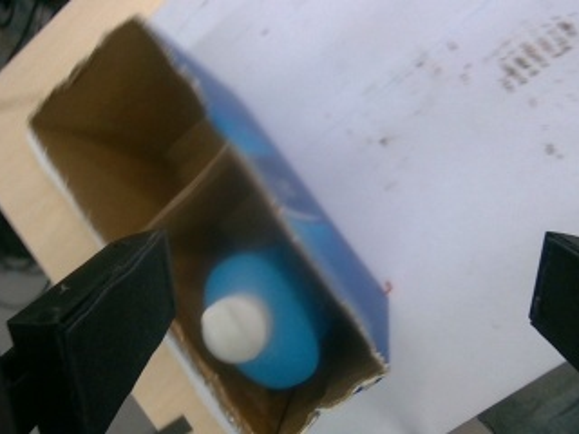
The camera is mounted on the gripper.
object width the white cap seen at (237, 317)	0.03 meters
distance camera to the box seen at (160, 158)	0.39 meters
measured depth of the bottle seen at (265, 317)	0.19 meters
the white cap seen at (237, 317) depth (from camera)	0.18 meters
